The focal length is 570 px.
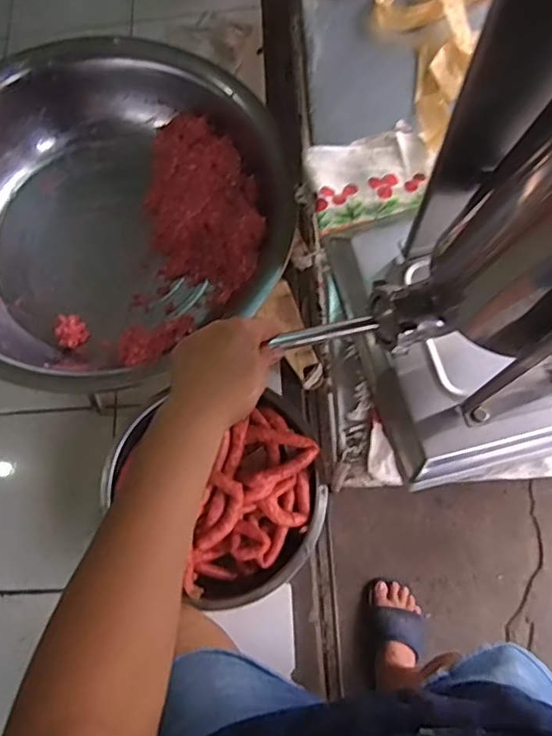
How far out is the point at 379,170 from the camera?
0.700 meters

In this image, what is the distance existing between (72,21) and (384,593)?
6.519ft

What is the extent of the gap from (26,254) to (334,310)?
608 millimetres

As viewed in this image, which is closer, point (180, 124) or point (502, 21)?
point (502, 21)

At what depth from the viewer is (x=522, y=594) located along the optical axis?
1251 mm

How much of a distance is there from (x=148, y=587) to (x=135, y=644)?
3.3 cm

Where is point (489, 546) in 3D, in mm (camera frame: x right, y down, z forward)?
(467, 390, 1285)

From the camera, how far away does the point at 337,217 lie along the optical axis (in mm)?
695

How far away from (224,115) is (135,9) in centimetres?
127.9

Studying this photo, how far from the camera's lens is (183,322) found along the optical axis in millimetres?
917

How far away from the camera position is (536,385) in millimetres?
610

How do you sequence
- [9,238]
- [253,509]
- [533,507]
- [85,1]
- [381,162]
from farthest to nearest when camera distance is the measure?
[85,1]
[533,507]
[253,509]
[9,238]
[381,162]

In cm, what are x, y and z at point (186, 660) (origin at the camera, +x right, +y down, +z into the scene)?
(-9.9, 32.1, 63.6)

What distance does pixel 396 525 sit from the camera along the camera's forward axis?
1299 mm

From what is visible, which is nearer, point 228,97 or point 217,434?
point 217,434

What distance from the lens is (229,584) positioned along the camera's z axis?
117.1 centimetres

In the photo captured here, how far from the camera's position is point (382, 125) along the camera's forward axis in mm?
758

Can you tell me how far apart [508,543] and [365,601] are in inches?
13.35

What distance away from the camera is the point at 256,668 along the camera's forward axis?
64.1 centimetres

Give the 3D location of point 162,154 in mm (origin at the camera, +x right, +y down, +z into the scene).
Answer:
(-200, -377, 987)

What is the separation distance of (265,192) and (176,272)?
0.203 meters

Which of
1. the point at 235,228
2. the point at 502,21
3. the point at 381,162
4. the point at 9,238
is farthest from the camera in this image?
the point at 9,238
